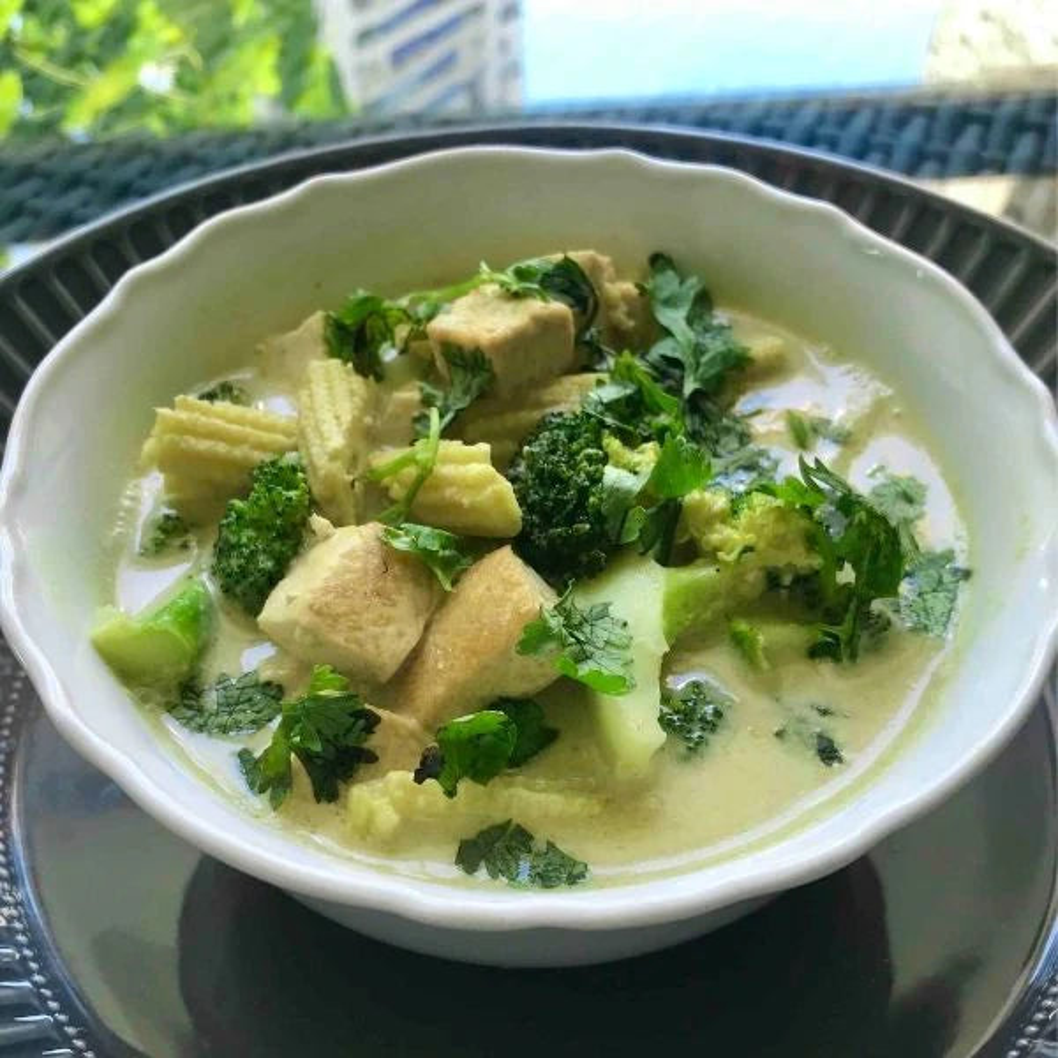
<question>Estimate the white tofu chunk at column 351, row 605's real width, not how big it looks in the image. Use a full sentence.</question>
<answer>A grasp on the white tofu chunk at column 351, row 605 requires a jaw opening of about 2.8 centimetres.</answer>
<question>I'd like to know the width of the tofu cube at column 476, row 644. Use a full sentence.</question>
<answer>The true width of the tofu cube at column 476, row 644 is 2.0 centimetres.</answer>
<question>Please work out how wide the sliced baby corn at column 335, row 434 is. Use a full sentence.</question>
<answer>From the image, the width of the sliced baby corn at column 335, row 434 is estimated at 1.2 centimetres.</answer>
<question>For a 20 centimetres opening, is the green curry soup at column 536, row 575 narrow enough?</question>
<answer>Yes.</answer>
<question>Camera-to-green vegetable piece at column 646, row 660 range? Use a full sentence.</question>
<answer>Looking through the camera, the green vegetable piece at column 646, row 660 is about 31.4 centimetres away.</answer>
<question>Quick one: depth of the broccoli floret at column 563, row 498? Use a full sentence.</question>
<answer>In this image, the depth of the broccoli floret at column 563, row 498 is roughly 32.8 centimetres.</answer>
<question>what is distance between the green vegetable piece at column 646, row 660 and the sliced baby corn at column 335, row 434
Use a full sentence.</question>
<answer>The 3D distance between the green vegetable piece at column 646, row 660 and the sliced baby corn at column 335, row 434 comes to 7.0 centimetres.</answer>
